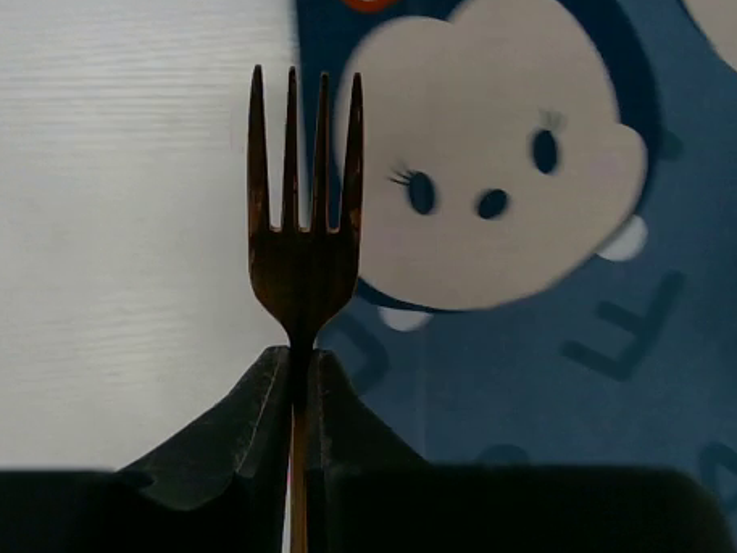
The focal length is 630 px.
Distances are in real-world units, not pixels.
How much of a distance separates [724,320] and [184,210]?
0.253 metres

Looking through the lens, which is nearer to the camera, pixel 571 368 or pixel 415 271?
pixel 415 271

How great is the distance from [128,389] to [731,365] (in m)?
0.285

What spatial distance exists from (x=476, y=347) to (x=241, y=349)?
0.353 ft

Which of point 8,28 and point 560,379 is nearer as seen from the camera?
point 8,28

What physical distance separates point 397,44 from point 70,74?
0.132m

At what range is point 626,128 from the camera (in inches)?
10.90

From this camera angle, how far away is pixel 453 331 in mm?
290

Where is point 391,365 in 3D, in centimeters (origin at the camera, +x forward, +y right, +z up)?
(29.1, 1.0, -4.1)

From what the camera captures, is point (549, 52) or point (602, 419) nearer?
point (549, 52)

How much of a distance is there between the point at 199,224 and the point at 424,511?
0.248 metres

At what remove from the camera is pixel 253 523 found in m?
0.075

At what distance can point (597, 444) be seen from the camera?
1.030 feet

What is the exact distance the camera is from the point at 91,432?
0.931 ft

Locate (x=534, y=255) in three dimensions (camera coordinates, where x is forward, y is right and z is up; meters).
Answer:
(0.286, 0.073, 0.009)

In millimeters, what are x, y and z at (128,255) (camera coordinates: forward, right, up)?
(266, -104, 9)

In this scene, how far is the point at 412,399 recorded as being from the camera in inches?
11.67

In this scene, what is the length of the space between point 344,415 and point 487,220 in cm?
19.4

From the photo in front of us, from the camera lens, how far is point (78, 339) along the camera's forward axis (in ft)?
0.892

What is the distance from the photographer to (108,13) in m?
0.241

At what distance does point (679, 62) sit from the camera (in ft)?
0.896
